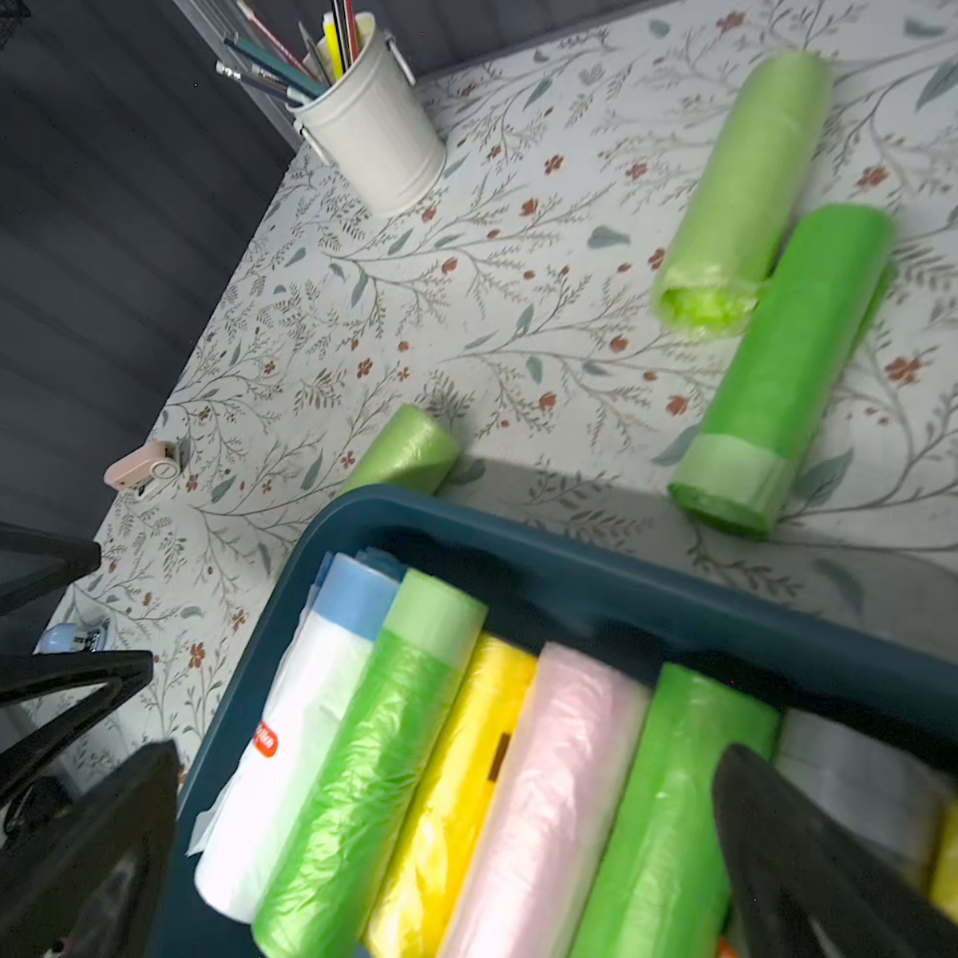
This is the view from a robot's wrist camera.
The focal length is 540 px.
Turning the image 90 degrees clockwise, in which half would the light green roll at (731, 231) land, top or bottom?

bottom

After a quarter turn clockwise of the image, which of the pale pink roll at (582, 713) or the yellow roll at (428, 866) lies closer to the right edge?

the pale pink roll

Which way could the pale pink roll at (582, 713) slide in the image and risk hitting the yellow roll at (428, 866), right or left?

left

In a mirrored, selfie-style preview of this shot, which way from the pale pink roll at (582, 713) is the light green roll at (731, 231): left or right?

left

